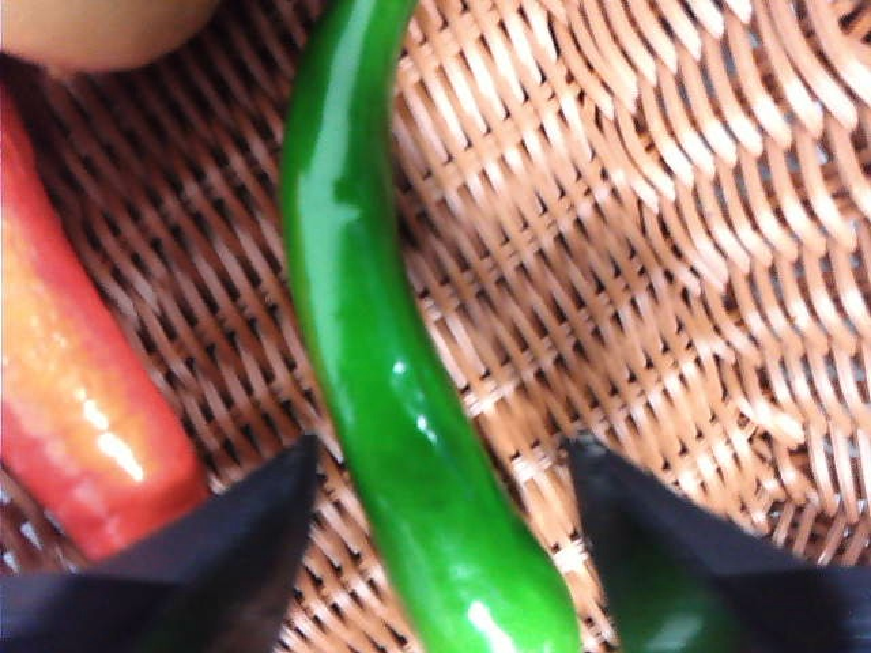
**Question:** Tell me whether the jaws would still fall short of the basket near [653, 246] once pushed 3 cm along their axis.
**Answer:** no

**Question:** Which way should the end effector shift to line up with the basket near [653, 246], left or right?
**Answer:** right

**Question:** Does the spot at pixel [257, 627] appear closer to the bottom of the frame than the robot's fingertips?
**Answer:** yes

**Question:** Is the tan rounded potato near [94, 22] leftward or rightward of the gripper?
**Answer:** left

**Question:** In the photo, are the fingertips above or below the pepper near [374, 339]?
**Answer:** below

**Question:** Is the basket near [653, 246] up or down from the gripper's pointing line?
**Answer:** up

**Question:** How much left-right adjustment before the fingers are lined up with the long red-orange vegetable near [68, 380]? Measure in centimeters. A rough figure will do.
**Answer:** 6 cm to the left

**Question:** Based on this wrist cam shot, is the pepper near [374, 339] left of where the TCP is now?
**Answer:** yes

